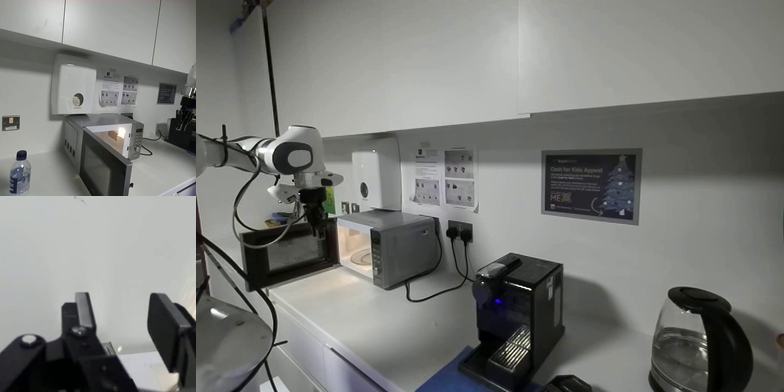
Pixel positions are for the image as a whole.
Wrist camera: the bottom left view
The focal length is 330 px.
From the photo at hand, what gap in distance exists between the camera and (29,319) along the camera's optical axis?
0.496m

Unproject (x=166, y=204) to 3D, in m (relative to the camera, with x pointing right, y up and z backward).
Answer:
(0.092, 0.123, -0.464)

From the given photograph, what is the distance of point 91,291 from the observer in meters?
0.499

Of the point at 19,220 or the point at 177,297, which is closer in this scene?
the point at 19,220

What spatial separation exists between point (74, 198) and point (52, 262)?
0.094m

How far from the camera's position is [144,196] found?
0.450 metres

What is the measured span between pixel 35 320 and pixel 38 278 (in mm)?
70

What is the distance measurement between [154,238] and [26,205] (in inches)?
7.42

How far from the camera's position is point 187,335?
0.131m

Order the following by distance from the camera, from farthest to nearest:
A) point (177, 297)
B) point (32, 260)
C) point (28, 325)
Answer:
point (177, 297) > point (28, 325) > point (32, 260)

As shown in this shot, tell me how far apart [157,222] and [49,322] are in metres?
0.216

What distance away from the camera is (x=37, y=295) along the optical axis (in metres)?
0.480

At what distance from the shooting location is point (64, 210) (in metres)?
0.431

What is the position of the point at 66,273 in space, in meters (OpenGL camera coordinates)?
(-0.046, 0.030, -0.475)

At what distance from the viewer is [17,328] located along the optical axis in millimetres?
498

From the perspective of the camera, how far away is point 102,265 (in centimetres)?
48.4

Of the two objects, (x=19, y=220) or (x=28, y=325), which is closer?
(x=19, y=220)

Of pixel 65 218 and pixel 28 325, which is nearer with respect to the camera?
pixel 65 218

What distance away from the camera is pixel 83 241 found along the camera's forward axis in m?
0.458

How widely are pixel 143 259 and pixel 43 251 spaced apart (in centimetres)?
14.9

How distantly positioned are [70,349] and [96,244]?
0.359 m

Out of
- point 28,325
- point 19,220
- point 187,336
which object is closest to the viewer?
point 187,336

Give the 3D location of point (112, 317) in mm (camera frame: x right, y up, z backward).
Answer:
(21, -37, -531)
